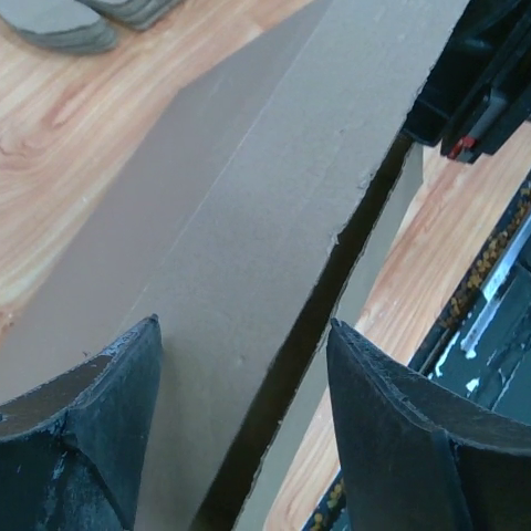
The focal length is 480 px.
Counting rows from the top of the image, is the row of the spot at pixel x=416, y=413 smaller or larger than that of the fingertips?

larger

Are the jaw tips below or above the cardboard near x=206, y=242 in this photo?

below

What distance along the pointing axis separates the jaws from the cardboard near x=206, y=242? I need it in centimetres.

4.2

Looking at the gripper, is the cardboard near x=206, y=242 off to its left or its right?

left

